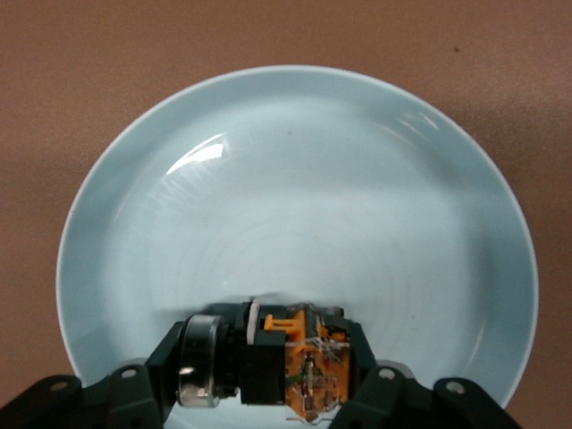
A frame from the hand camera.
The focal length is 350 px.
which farther the spot at (188, 304) or the orange switch at (298, 361):
the spot at (188, 304)
which farther the spot at (476, 60) or the spot at (396, 392):
the spot at (476, 60)
the spot at (492, 124) depth (from camera):
137mm
distance camera to the spot at (420, 332):
148mm
the spot at (527, 89) depth:
134mm
range to the spot at (22, 88):
142mm
distance the orange switch at (298, 361) to the spot at (420, 332):
57mm
